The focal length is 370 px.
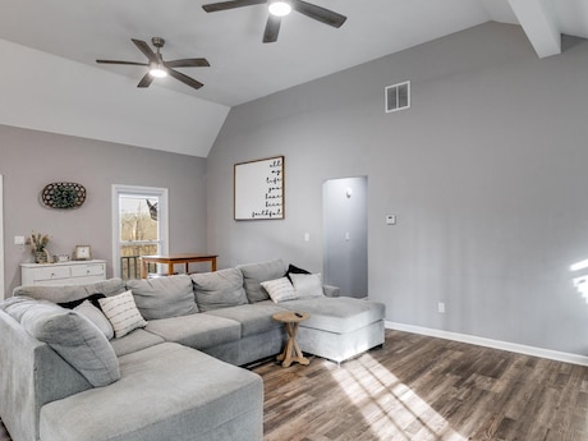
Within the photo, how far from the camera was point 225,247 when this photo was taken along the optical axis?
7203 mm

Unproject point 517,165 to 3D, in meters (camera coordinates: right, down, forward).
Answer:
(2.37, -0.59, 3.99)

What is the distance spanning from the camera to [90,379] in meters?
1.99

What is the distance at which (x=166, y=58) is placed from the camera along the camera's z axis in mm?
4769

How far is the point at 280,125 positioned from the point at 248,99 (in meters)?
0.91

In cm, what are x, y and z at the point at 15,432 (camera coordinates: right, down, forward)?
(-164, 125, 215)

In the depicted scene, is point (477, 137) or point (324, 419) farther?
point (477, 137)

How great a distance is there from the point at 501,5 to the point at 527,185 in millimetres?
1798

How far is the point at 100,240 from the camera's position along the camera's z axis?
240 inches

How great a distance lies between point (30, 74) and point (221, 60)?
247 centimetres

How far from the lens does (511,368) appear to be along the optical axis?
3517 millimetres

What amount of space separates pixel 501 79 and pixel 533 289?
2268 mm

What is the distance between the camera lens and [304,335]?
3849 mm

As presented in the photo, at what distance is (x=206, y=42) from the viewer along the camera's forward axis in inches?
175

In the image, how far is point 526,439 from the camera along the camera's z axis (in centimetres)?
237

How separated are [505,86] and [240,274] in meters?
3.57

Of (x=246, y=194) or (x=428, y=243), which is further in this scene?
(x=246, y=194)

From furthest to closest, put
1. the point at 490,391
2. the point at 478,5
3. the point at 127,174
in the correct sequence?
1. the point at 127,174
2. the point at 478,5
3. the point at 490,391

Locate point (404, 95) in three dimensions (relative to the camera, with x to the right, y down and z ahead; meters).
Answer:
(1.42, -1.61, 4.80)

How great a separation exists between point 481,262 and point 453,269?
0.32 m

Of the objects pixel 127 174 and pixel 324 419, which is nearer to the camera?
pixel 324 419

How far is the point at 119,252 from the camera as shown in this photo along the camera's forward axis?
6.38 metres

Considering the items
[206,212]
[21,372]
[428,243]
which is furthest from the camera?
[206,212]
